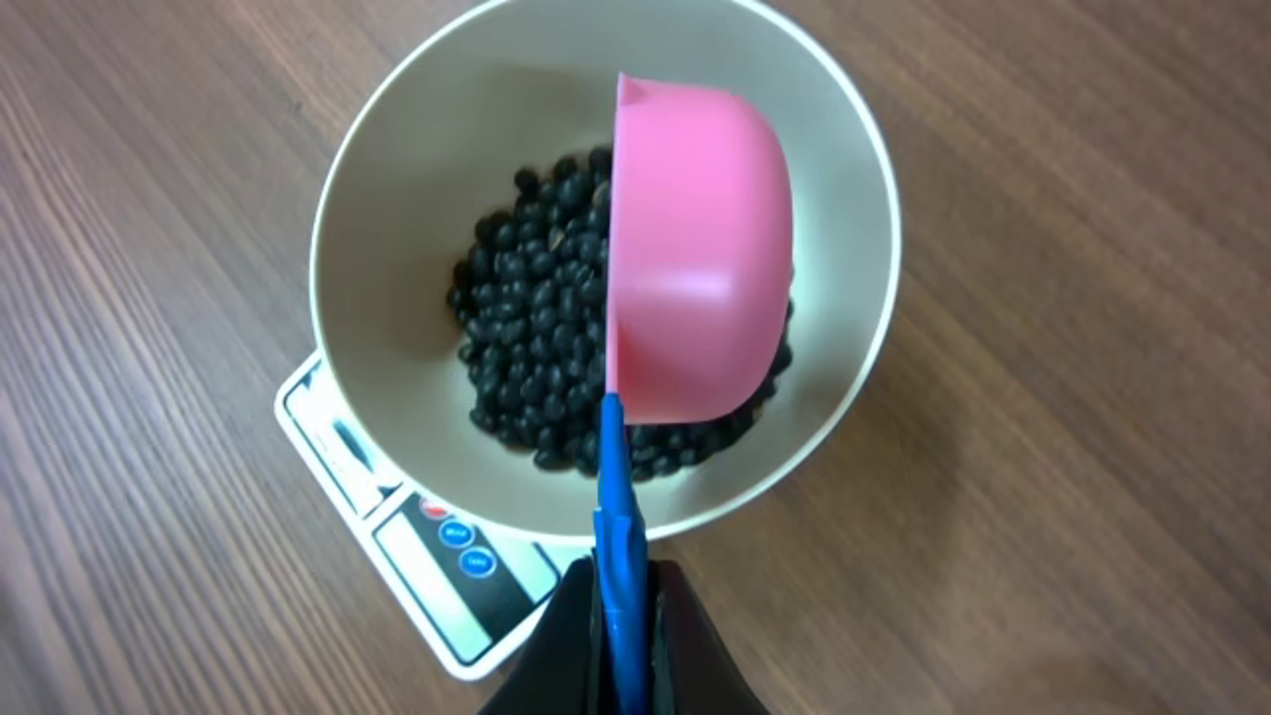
longest side of the pink scoop at x=700, y=225:
7.0 cm
